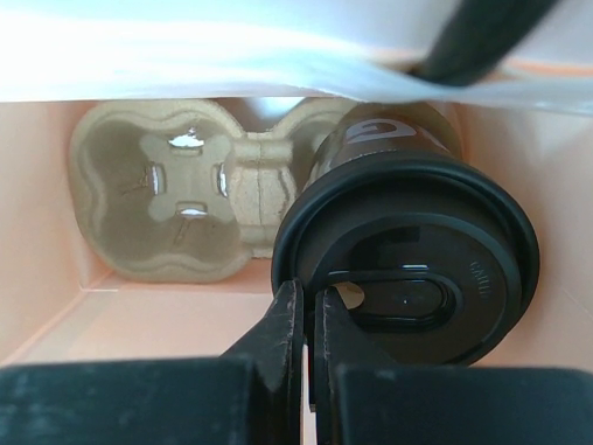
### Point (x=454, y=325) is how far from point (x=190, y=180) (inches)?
7.0 in.

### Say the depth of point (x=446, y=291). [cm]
14.0 cm.

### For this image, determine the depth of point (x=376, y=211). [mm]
129 mm.

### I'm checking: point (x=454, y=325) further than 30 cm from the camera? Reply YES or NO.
NO.

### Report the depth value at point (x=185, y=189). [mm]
272 mm.

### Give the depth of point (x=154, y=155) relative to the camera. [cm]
26.8 cm.

